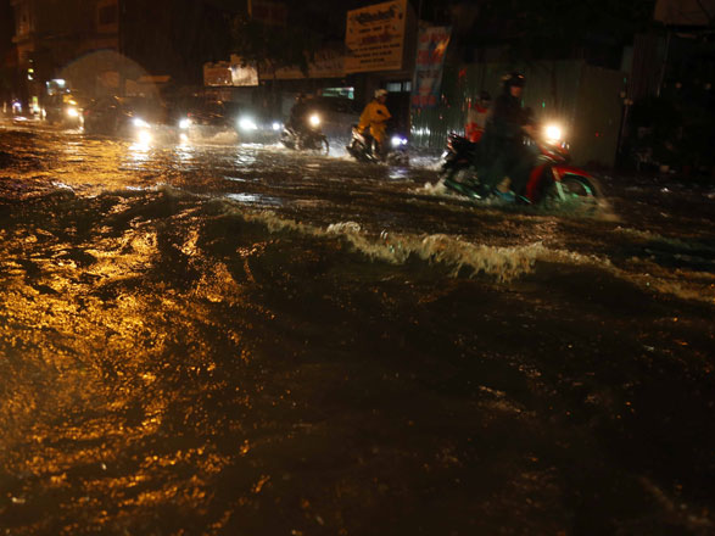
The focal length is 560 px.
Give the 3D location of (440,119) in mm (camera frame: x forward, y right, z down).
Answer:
(18559, 2734, -4897)

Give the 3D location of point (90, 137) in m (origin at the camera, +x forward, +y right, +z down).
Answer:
(19.42, -9.39, -4.61)

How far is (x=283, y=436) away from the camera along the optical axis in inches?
87.0

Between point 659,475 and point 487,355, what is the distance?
3.54 ft

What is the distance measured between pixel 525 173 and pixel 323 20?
20457mm

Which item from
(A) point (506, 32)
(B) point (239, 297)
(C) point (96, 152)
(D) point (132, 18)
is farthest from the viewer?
(D) point (132, 18)

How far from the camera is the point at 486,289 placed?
426cm

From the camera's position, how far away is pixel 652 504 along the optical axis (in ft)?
6.41

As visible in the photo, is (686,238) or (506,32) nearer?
(686,238)

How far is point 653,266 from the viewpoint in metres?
5.16

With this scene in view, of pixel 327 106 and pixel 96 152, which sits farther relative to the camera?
pixel 327 106

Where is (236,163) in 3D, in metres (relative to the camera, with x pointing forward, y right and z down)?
(12.72, -2.76, -2.38)

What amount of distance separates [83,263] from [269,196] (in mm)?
3958

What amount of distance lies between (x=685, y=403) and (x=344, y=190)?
689 cm

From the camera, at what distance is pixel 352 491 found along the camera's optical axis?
76.2 inches

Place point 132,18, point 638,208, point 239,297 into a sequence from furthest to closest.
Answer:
point 132,18 > point 638,208 > point 239,297

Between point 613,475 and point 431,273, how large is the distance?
2.64 meters

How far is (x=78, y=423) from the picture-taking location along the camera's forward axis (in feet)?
7.35

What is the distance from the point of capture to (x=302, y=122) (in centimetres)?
1756

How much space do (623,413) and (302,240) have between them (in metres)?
3.52

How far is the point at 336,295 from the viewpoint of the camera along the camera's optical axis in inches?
155

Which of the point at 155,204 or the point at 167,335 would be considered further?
the point at 155,204

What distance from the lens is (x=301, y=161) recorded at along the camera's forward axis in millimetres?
14156
